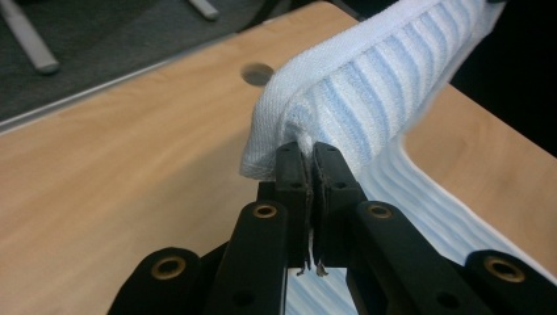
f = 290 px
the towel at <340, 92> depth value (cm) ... 16
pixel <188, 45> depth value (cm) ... 133
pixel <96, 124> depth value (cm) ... 33
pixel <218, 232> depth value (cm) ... 28
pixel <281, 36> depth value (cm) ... 47
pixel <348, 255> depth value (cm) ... 8
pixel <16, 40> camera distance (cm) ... 118
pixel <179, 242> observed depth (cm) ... 27
